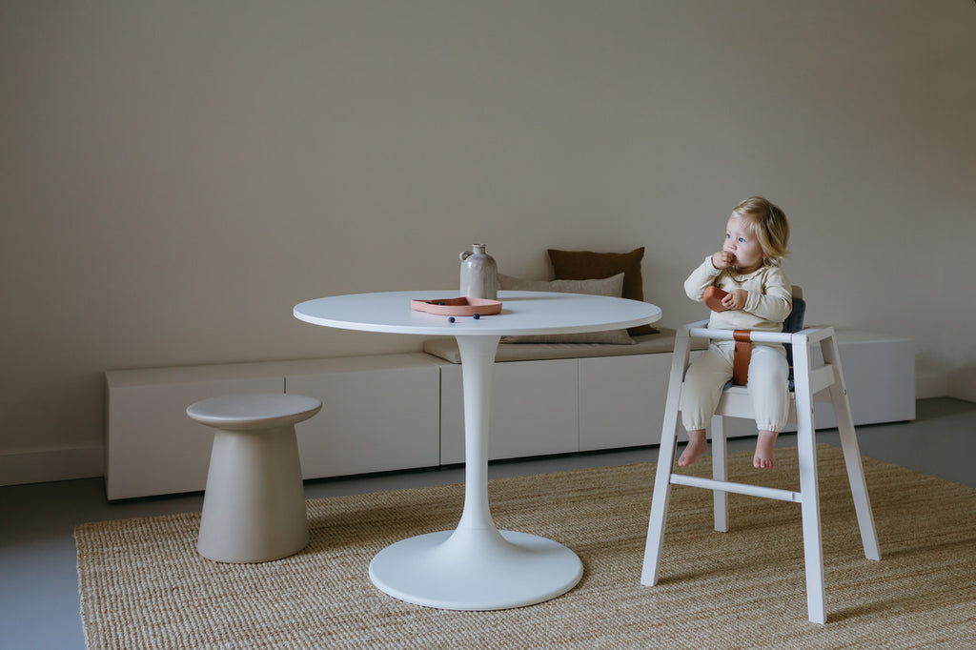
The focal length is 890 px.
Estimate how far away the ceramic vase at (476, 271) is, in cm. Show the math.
Endpoints: (478, 243), (478, 298)
Physical size ≈ 14.9 cm
Size in pixels = 298 − 243 = 55 px
Distance = focal length × physical size ÷ size in pixels = 890 × 14.9 ÷ 55 = 241.1 cm
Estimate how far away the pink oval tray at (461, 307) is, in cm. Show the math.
Endpoints: (410, 308), (501, 306)
Physical size ≈ 22.5 cm
Size in pixels = √((501 − 410)² + (308 − 306)²) = 91 px
Distance = focal length × physical size ÷ size in pixels = 890 × 22.5 ÷ 91 = 220.1 cm
